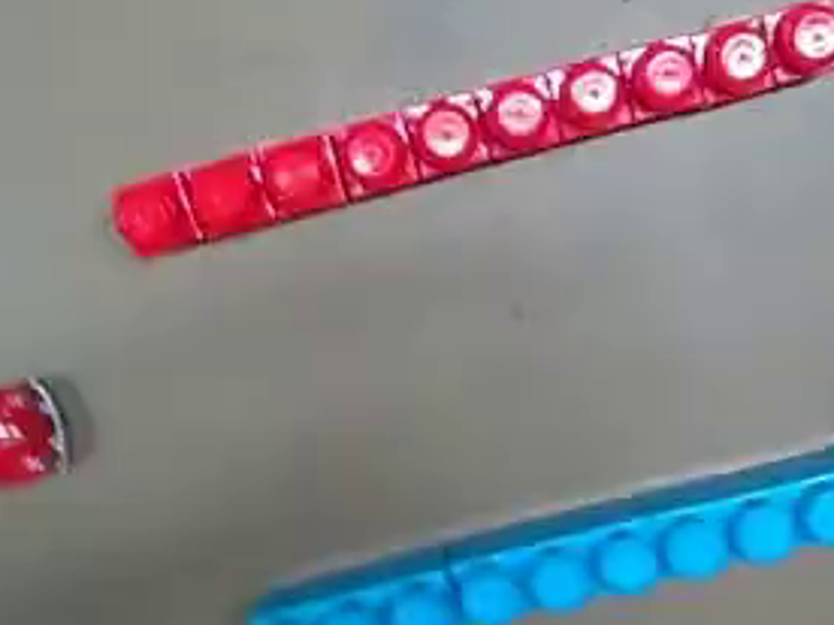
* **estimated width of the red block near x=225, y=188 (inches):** 1.2
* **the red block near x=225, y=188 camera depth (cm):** 48.3
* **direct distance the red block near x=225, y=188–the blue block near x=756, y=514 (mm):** 267
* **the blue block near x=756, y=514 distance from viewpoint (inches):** 20.3
